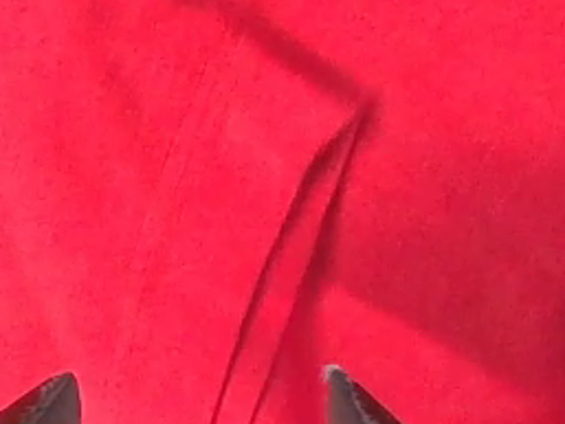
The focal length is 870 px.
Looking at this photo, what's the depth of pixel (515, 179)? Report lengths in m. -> 0.162 m
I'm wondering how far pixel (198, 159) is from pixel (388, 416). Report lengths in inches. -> 3.0 in
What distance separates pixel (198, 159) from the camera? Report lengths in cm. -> 17.9 cm
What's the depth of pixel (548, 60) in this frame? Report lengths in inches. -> 6.0 in
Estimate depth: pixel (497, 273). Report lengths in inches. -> 6.8 in
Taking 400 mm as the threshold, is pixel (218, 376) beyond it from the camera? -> no
